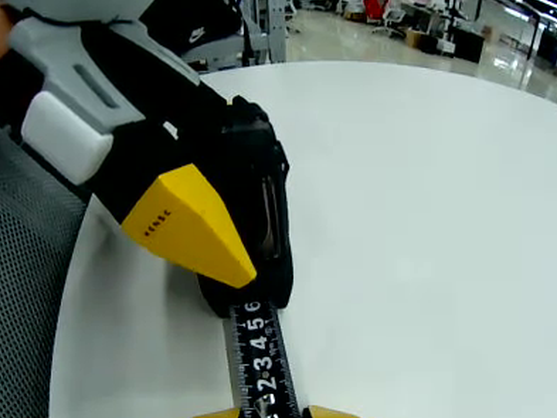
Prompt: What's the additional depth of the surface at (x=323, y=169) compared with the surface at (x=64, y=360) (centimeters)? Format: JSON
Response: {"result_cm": 10.9}

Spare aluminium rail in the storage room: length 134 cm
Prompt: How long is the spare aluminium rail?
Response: The spare aluminium rail is 134 cm long.

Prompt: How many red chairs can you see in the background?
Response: There is one red chair.

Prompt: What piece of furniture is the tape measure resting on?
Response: a white table

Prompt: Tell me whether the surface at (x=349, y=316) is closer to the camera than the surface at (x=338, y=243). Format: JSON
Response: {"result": true}

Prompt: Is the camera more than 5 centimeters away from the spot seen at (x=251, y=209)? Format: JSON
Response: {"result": true}

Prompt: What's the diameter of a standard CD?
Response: 120 mm

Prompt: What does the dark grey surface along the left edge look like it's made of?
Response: woven mesh fabric

